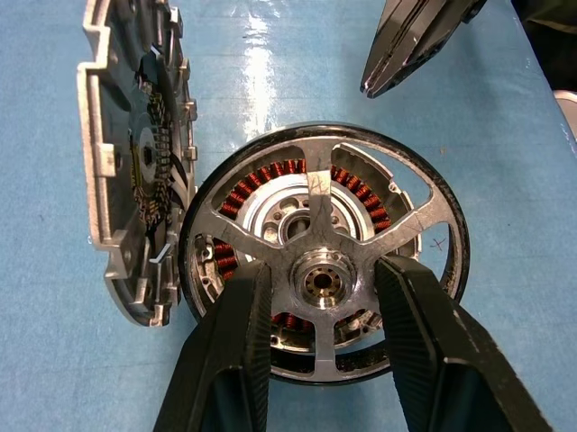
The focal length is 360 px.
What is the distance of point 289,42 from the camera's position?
214 millimetres

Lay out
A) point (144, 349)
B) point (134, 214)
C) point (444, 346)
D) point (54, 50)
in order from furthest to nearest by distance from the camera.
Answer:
point (54, 50) > point (144, 349) > point (134, 214) > point (444, 346)

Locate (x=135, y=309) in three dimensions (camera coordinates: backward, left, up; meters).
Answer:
(-0.084, 0.037, -0.021)

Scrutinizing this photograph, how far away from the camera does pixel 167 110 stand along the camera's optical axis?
114 millimetres

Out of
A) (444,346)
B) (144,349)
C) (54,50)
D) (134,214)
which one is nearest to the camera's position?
(444,346)

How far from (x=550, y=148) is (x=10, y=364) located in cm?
29.9

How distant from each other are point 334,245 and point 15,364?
0.480ft

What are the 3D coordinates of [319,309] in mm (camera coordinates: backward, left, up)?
(-98, -8, -25)

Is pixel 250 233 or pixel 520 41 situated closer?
pixel 250 233

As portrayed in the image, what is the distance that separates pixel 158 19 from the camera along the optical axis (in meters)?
0.101

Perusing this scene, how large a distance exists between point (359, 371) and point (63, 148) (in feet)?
0.563

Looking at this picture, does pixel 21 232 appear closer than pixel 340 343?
No

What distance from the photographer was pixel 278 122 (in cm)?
19.3

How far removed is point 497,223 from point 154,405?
0.611ft

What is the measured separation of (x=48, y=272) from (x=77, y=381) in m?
0.050

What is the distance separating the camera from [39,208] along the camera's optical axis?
165mm

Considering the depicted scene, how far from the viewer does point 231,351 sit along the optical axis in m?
0.061

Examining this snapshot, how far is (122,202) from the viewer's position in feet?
0.260

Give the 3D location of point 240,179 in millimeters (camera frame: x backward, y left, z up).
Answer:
(-103, 14, 12)

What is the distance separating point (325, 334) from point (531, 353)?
4.91 inches

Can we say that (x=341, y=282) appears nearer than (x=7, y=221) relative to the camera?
Yes

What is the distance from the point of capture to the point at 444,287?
103 millimetres

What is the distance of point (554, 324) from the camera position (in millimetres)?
170
